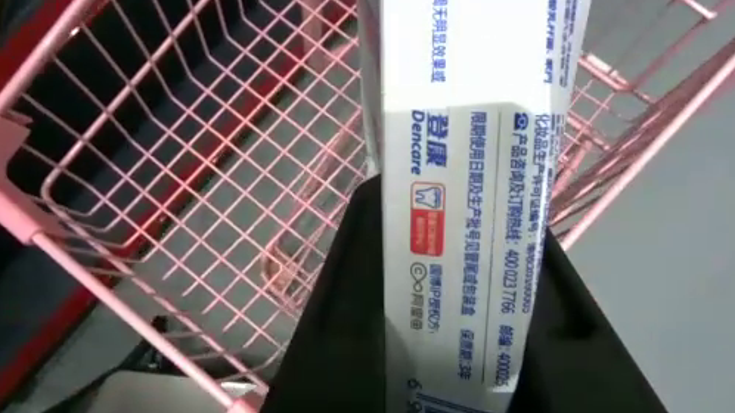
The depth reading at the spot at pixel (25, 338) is 0.934 m.
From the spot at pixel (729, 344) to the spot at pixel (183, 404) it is 1.054 m.
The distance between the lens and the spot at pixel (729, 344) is 0.956 m.
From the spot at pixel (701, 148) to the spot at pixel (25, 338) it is 1.423 m.
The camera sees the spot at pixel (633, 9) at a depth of 1.079 m.
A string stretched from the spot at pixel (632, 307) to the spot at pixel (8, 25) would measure 1.124 m.
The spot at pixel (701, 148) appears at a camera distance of 1.009 m.
